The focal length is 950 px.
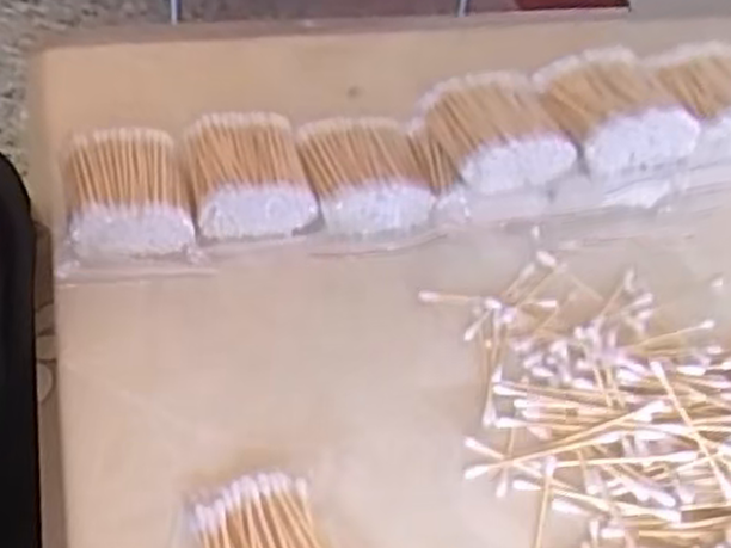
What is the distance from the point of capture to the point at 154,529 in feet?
1.21

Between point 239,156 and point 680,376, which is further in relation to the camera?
point 239,156

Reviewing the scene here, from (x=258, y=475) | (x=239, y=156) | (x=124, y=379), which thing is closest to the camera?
(x=258, y=475)

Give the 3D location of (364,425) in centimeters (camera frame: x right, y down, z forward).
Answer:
(-0.1, 6.8, 42.0)

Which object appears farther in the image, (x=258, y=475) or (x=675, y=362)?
(x=675, y=362)

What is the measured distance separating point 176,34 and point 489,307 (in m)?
0.29

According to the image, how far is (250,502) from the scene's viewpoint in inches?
14.57

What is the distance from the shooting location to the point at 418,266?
49.6cm

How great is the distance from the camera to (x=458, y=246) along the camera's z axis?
1.658 feet

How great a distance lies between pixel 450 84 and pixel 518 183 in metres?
0.07

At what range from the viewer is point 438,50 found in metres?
0.64

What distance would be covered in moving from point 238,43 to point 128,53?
0.07m

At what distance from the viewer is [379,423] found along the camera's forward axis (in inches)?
16.64

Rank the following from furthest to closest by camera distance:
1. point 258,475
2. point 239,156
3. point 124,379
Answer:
point 239,156 → point 124,379 → point 258,475

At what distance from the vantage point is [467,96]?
526 mm

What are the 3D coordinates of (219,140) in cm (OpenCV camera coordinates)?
(-7.9, -7.0, 51.1)

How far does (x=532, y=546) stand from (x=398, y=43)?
36.4 cm

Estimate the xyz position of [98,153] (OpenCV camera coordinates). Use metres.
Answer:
(-0.141, -0.063, 0.496)

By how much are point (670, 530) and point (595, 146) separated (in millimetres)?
206

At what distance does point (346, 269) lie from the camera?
1.611ft

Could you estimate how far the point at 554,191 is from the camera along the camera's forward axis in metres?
0.52

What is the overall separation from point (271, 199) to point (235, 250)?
31 millimetres

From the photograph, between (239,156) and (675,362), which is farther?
(239,156)
